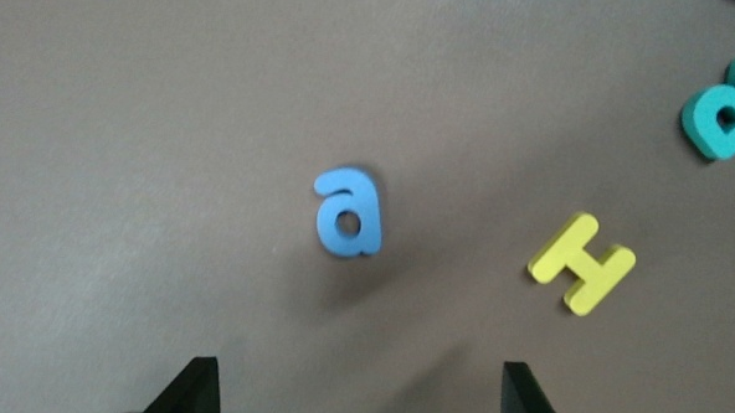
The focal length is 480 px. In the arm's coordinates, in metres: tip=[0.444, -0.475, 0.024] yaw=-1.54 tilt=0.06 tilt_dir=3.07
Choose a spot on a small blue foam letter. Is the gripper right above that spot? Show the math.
Small blue foam letter: at (347, 187)
Spot straight below the gripper: (366, 343)
Gap right in the picture ≈ -0.005 m
Gap up in the picture ≈ 0.065 m
Picture right, in the arm's axes = (cos(yaw), sin(yaw)) = (cos(-1.54), sin(-1.54)) = (0.031, -1.000)
Picture up, in the arm's axes = (-sin(yaw), cos(yaw)) = (1.000, 0.031)
Move = gap right × picture right + gap up × picture up = -0.005 × (0.031, -1.000) + 0.065 × (1.000, 0.031) = (0.065, 0.007) m
Goal = tip + move = (0.444, -0.475) + (0.065, 0.007) = (0.509, -0.468) m
Distance to move = √(0.065² + 0.007²) = 0.065 m
Lined up (within 0.02 m)? 0.065 ≥ 0.02, so no
